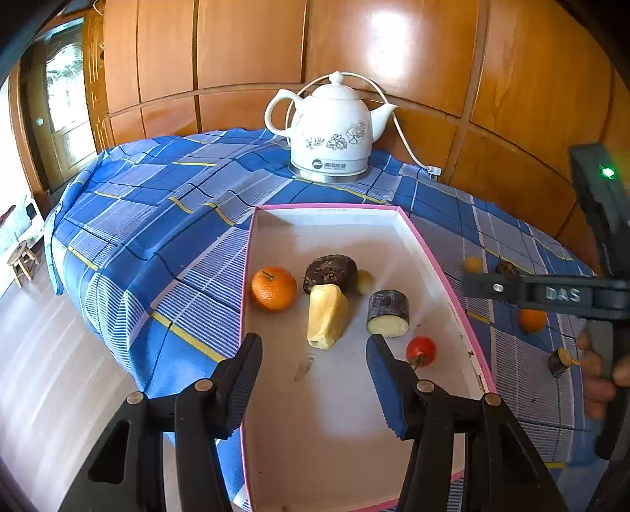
the blue checked tablecloth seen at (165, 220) vs the red tomato, which is further away
the blue checked tablecloth
What would you say the width of the orange is?
4.0 cm
How far does the camera sit from the pale yellow chunk?
17.6 cm
Using depth, how far is the red tomato seen at (420, 350) from the blue checked tablecloth?
35.0 cm
Is the pink-rimmed box nearer the camera than the small yellowish fruit, or is it the reverse?
the small yellowish fruit
the depth at the white kettle?
33.7 cm
